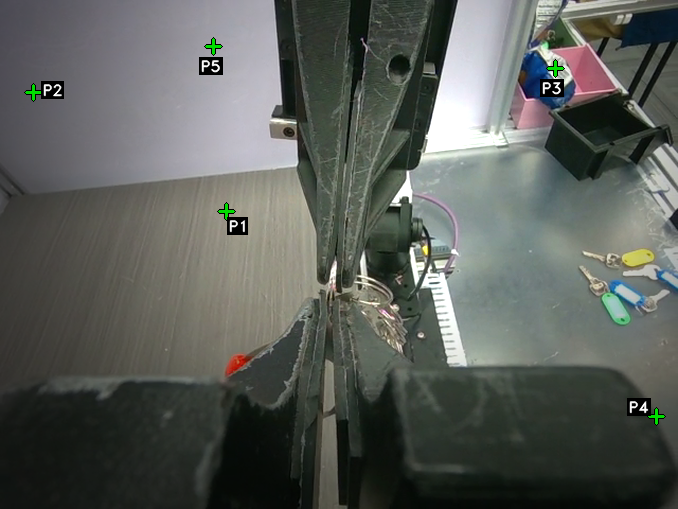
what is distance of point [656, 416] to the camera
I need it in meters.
~0.495 m.
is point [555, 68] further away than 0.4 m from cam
Yep.
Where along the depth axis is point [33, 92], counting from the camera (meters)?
~0.716 m.
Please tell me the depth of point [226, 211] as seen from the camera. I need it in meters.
~0.772 m.
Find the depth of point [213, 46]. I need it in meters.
~0.673 m.
